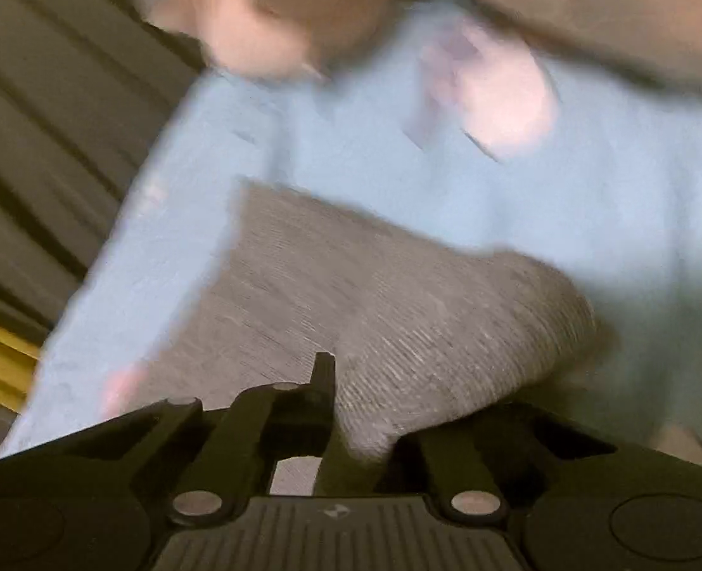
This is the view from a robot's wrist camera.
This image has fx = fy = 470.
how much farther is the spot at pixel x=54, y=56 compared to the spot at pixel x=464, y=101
683 millimetres.

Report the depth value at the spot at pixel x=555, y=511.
54 millimetres.

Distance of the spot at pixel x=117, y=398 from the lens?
321 millimetres.

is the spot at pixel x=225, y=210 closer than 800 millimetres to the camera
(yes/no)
Yes.

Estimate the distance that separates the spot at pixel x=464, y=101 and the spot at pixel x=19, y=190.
1168 millimetres.

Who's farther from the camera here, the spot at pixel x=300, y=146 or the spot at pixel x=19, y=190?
The spot at pixel x=19, y=190.

